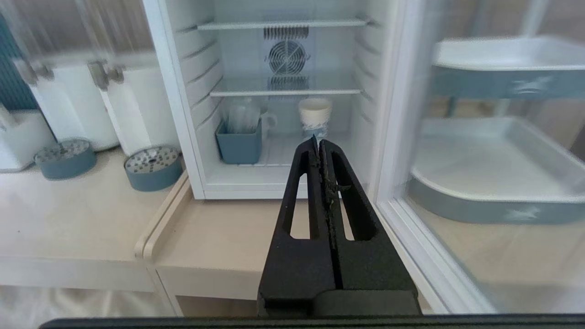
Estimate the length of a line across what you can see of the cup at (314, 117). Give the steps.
Physical size ≈ 6.1 cm
Edge pixels: (300, 117), (329, 118)
Apparent size = √((329 - 300)² + (118 - 117)²) = 29 px
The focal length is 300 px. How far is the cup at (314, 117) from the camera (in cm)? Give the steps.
Distance from the camera = focal length × physical size / apparent size = 300 × 6.1 / 29 = 63.1 cm
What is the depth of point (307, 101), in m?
0.654
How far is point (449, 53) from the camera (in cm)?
68.0
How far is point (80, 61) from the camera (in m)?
0.702
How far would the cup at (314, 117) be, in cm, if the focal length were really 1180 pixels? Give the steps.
Distance from the camera = focal length × physical size / apparent size = 1180 × 6.1 / 29 = 248.2 cm
